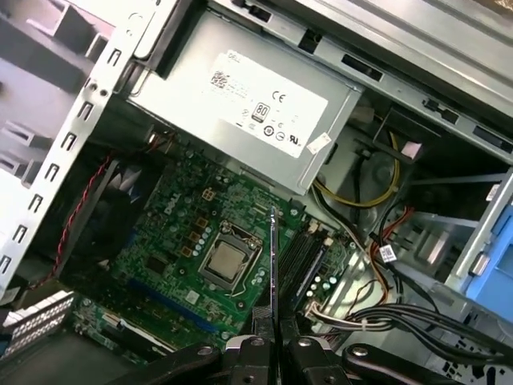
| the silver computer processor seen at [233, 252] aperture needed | 5.0 centimeters |
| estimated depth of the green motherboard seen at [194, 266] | 35.2 centimeters |
